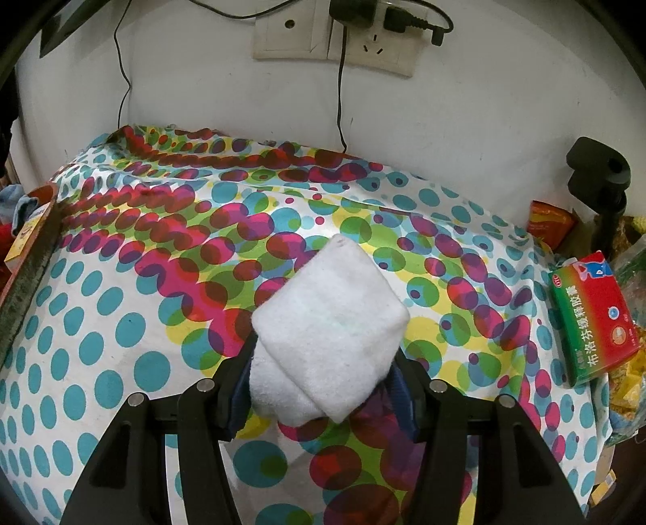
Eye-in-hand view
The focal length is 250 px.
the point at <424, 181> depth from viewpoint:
24.1 centimetres
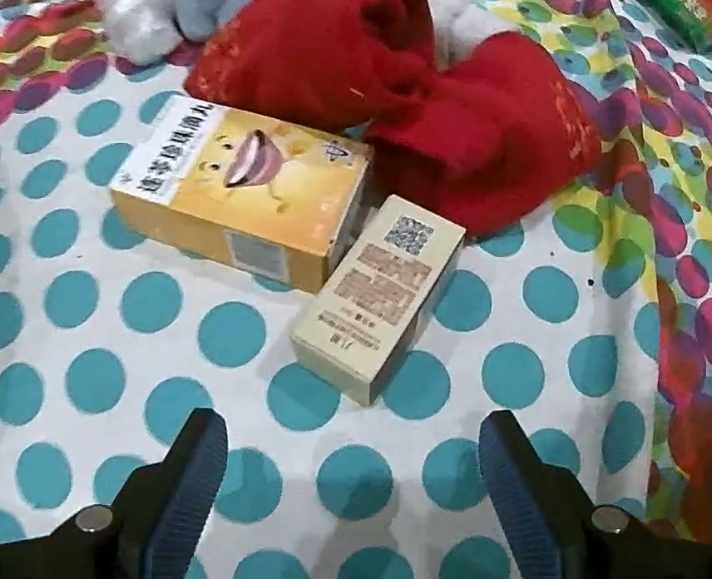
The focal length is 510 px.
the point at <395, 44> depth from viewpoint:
16.7 centimetres
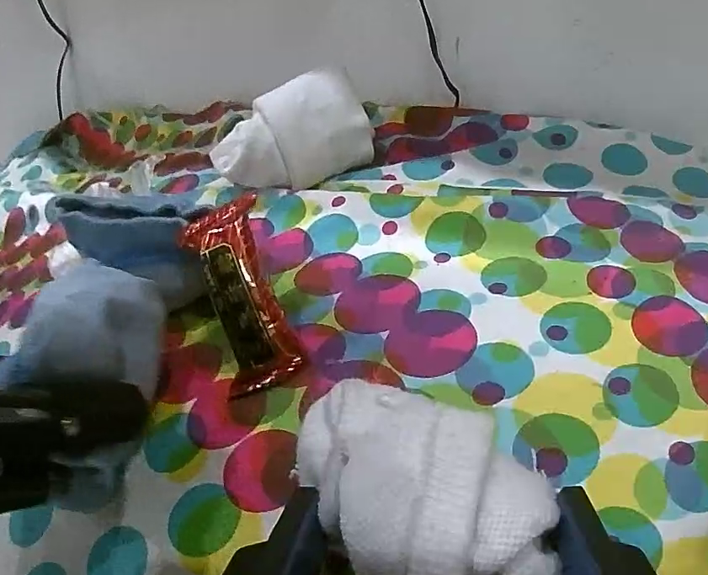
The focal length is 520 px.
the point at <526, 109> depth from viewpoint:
27.6 centimetres
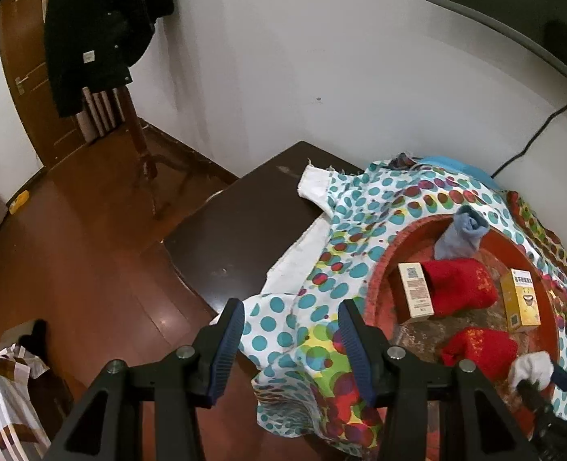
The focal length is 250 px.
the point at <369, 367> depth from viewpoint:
6.8 centimetres
